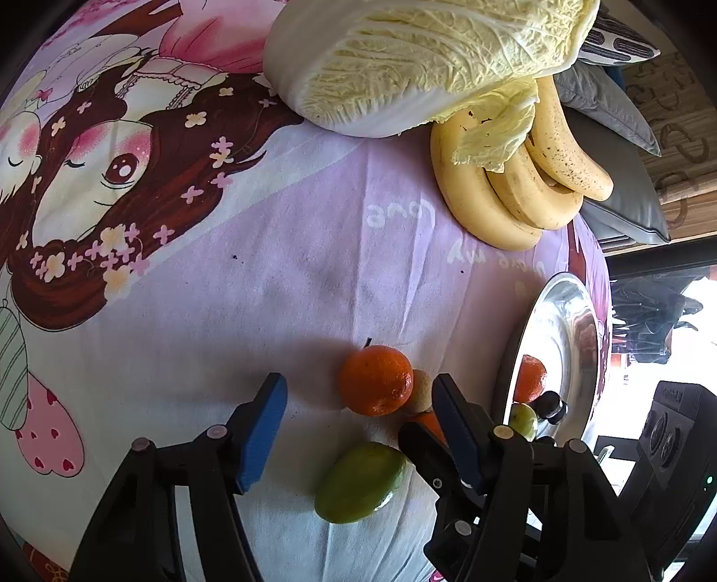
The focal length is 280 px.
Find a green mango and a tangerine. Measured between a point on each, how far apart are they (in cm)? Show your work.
Green mango: at (362, 481), depth: about 11.6 cm
Tangerine: at (374, 376), depth: about 12.3 cm
Gap across the image: about 5.5 cm
Depth gap = 12.3 - 11.6 = 0.7 cm
Straight-line distance = sqrt(gap across the image^2 + depth gap^2) = sqrt(5.5^2 + 0.7^2) = 5.5 cm
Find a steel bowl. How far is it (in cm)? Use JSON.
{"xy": [559, 332], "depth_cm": 25.4}
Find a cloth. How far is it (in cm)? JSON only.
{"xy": [187, 249], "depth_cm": 11.0}
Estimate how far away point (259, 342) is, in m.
0.124
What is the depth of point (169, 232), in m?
0.106
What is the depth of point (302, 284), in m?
0.134
